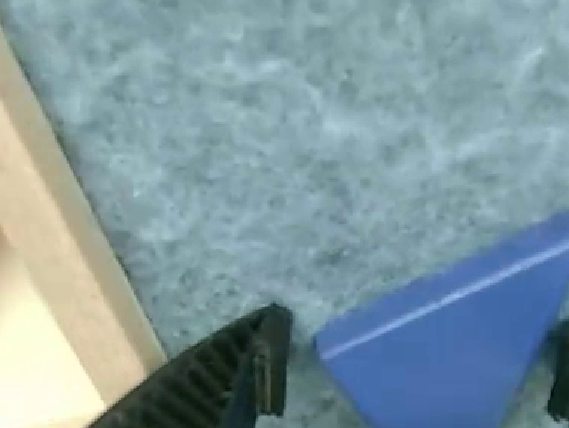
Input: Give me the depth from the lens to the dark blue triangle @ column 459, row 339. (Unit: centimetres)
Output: 10.4 centimetres
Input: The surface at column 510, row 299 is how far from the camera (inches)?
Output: 3.9 inches
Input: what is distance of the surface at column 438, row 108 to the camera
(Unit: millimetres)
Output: 94 millimetres
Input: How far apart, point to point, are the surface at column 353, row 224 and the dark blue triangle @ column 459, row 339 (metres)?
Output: 0.024 metres
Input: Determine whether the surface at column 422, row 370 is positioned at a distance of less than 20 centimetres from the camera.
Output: yes
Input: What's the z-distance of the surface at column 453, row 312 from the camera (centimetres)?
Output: 10.2 centimetres
